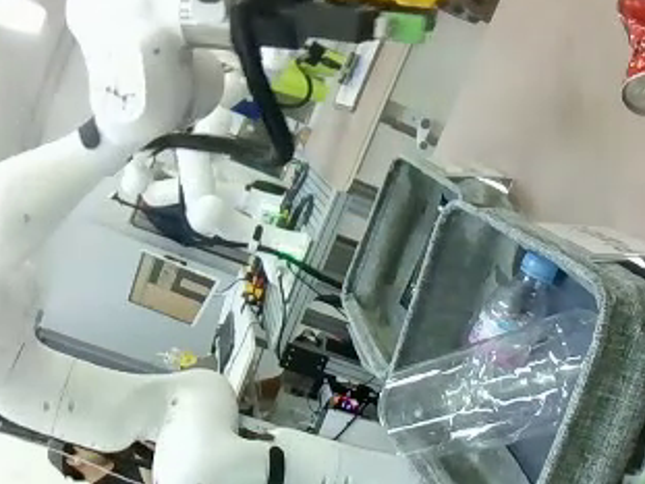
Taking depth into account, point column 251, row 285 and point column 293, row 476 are 1848 millimetres apart.
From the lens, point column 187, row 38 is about 653 millimetres away.
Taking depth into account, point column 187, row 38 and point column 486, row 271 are 347 millimetres apart.
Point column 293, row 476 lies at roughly 1018 millimetres from the camera.
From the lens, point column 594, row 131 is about 683 millimetres away.
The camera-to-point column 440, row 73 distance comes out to 2526 millimetres.
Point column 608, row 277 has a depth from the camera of 422 millimetres.
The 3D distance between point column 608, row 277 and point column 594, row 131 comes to 304 millimetres.
